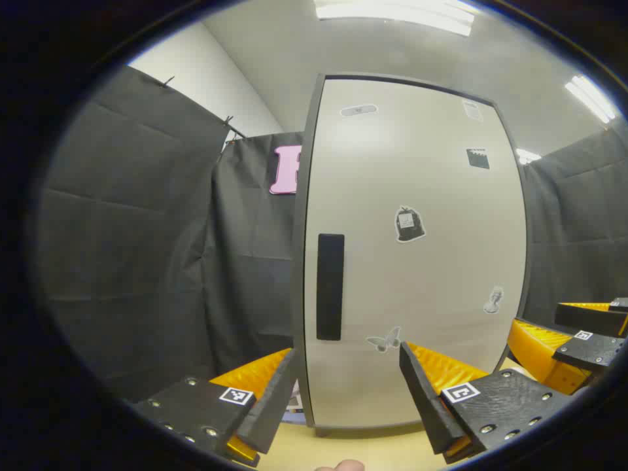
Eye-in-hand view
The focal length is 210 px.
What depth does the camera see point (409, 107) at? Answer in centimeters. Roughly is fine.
26 cm.

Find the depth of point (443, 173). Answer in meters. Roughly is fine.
0.25 m.

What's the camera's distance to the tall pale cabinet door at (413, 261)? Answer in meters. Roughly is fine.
0.25 m.

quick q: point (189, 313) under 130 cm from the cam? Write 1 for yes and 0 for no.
1

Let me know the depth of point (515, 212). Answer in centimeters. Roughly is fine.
22 cm.

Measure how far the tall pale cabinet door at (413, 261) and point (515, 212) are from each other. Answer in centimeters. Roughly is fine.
21 cm.

